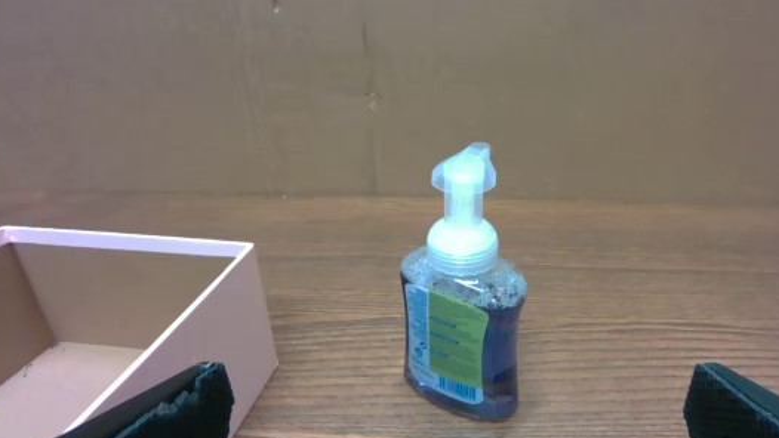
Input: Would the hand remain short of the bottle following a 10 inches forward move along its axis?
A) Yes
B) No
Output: B
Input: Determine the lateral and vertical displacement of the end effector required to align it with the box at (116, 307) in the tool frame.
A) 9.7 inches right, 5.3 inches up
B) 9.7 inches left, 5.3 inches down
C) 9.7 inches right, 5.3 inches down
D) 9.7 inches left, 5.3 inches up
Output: B
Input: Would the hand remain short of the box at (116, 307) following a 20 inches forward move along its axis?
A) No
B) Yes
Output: A
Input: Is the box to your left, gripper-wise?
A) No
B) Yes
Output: B
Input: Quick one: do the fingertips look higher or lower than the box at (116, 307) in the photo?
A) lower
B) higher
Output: A
